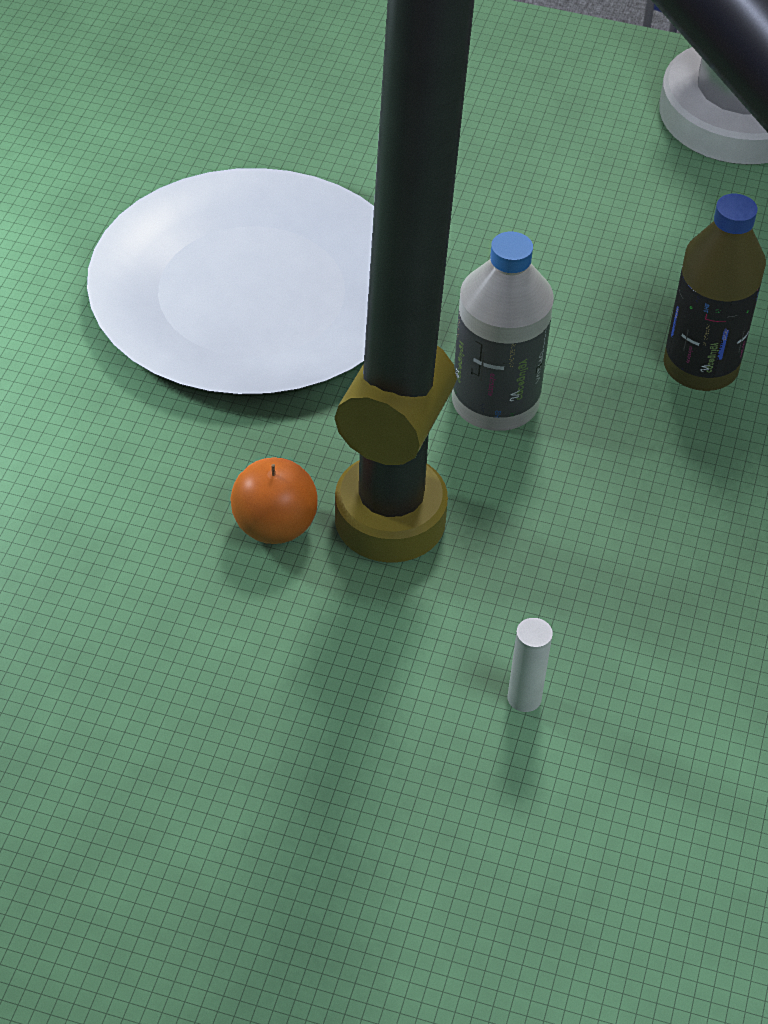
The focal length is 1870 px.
Query: Estimate the distance from the camera to the plate at (238, 280). I need it in feet. Leave out the unit.
Result: 5.1
Query: Compute the depth of the cylinder at (529, 664) in camera coordinates. I need it in feet. Leave out the unit.
Result: 4.1
Query: Is the distance from the camera to the surface at (758, 228) smaller than the distance from the camera to the surface at (228, 530)? (Y/N)
Result: N
